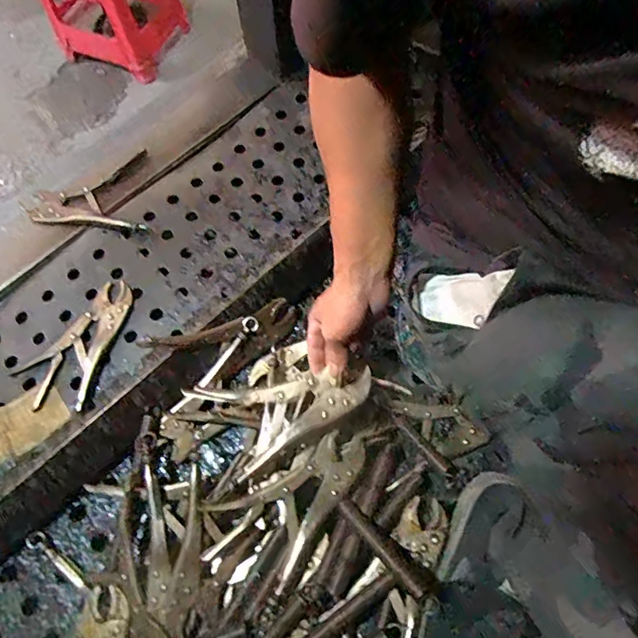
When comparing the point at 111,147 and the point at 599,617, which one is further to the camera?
the point at 111,147

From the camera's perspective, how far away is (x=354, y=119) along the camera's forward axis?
0.45 m

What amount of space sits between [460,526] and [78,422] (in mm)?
502

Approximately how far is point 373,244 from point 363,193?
0.05m

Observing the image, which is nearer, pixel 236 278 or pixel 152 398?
pixel 152 398

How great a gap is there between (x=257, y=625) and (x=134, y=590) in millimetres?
155

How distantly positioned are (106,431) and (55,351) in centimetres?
17.1

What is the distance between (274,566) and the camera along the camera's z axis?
1.881ft

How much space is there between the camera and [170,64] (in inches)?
55.62

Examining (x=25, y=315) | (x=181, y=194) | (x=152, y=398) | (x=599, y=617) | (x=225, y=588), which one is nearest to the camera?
(x=599, y=617)

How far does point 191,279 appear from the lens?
2.518ft

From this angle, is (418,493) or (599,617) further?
(418,493)

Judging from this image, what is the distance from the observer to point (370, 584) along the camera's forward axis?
22.35 inches

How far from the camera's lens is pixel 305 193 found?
32.52 inches

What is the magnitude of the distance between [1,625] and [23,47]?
5.059 ft

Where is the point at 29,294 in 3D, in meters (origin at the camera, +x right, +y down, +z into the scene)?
(-0.452, -0.038, 0.758)

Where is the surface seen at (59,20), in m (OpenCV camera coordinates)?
(-0.698, -0.802, 1.312)

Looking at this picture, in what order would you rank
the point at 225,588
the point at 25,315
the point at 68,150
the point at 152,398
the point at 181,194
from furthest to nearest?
1. the point at 68,150
2. the point at 181,194
3. the point at 25,315
4. the point at 152,398
5. the point at 225,588

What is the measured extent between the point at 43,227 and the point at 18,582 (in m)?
0.52

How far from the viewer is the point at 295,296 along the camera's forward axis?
72.4cm

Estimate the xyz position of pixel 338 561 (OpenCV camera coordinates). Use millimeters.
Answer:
(23, 286, 575)

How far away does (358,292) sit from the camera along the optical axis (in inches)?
20.26

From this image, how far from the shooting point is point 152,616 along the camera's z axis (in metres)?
0.57
